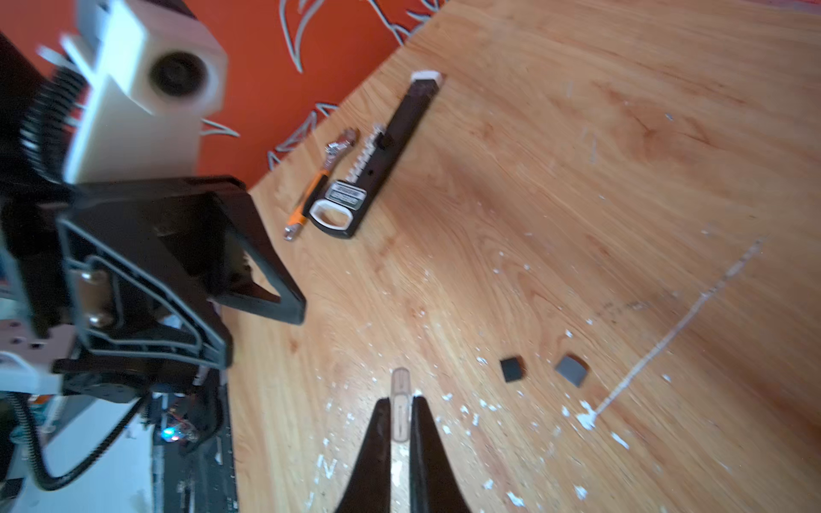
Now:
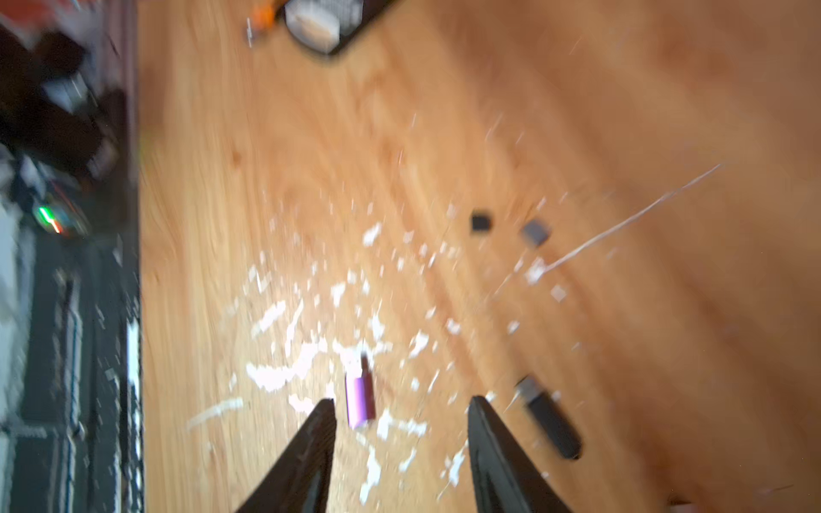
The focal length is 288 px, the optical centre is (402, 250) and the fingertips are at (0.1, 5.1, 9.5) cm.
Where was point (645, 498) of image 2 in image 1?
out of view
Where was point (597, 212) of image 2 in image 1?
[631, 331]
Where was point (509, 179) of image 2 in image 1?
[527, 315]
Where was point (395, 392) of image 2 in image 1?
out of view
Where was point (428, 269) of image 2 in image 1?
[474, 432]
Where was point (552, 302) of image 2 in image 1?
[616, 453]
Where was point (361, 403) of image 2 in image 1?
out of view
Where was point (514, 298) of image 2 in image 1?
[572, 453]
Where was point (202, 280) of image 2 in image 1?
[282, 473]
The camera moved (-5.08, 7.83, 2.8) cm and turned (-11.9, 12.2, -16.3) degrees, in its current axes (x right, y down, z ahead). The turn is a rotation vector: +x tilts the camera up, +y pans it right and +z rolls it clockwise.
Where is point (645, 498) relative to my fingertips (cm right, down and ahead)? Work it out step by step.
Same point in image 1: out of view, so can't triangulate
Depth ~ 18.1 cm
Right of the camera ~ 15.3 cm
Down from the camera ~ 14.6 cm
From the fingertips = (right, down, depth) - fingertips = (15.3, 14.6, 18.1) - (0.1, 5.1, 9.5) = (15.2, 9.5, 8.6) cm
If I closed now, would that point be between the fingertips? no
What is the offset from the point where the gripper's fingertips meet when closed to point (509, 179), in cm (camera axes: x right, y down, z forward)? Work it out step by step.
Same point in image 1: (527, 315)
Lens distortion: small, but non-square pixels can throw off triangulation
Depth ~ 25.7 cm
Right of the camera ~ 9.5 cm
Down from the camera ~ -5.9 cm
From the fingertips = (right, down, depth) - fingertips = (9.5, -5.9, 25.7) - (0.1, 5.1, 9.5) = (9.4, -11.0, 16.2) cm
If I closed now, would that point be between the fingertips? no
